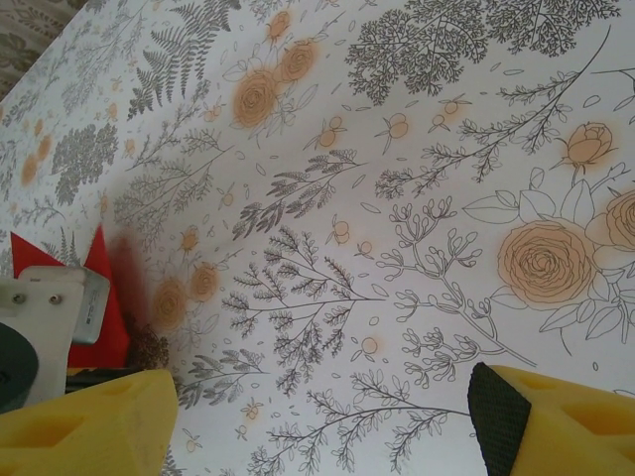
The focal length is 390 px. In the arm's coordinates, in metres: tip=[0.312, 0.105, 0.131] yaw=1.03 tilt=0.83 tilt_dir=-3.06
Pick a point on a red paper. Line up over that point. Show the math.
Red paper: pixel (109, 352)
Going straight down, the gripper lands at: (452, 348)
Offset right in the image ≈ -0.253 m
Offset up in the image ≈ -0.007 m
Image right, in the arm's axes = (cos(yaw), sin(yaw)) = (cos(1.03), sin(1.03)) = (0.515, 0.857)
Image up, in the arm's axes = (-sin(yaw), cos(yaw)) = (-0.857, 0.515)
Move = offset right · image right + offset up · image up = -0.253 · (0.515, 0.857) + (-0.007) · (-0.857, 0.515) = (-0.124, -0.220) m
Goal = tip + move = (0.312, 0.105) + (-0.124, -0.220) = (0.188, -0.115) m
Distance to move = √((-0.124)² + (-0.220)²) = 0.253 m
Lined up before moving (within 0.02 m)? 0.253 ≥ 0.02, so no
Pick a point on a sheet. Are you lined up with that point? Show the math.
Sheet: pixel (358, 200)
Going straight down, the gripper lands at: (452, 348)
Offset right in the image ≈ -0.047 m
Offset up in the image ≈ 0.084 m
Image right, in the arm's axes = (cos(yaw), sin(yaw)) = (cos(1.03), sin(1.03)) = (0.515, 0.857)
Image up, in the arm's axes = (-sin(yaw), cos(yaw)) = (-0.857, 0.515)
Move = offset right · image right + offset up · image up = -0.047 · (0.515, 0.857) + 0.084 · (-0.857, 0.515) = (-0.096, 0.003) m
Goal = tip + move = (0.312, 0.105) + (-0.096, 0.003) = (0.216, 0.108) m
Distance to move = √((-0.096)² + 0.003²) = 0.096 m
Lined up (within 0.02 m)? 0.096 ≥ 0.02, so no
